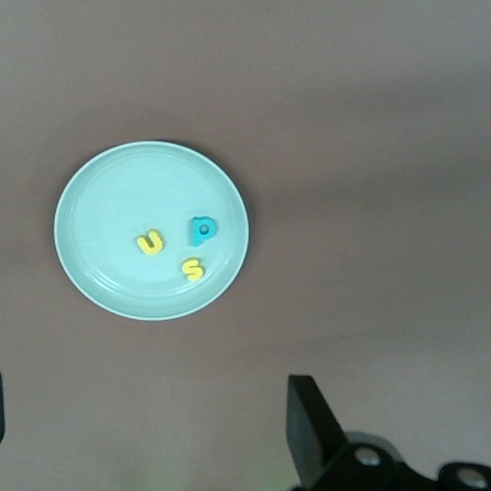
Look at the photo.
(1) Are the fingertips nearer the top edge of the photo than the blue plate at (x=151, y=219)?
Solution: no
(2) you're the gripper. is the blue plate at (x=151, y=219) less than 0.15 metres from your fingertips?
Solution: no
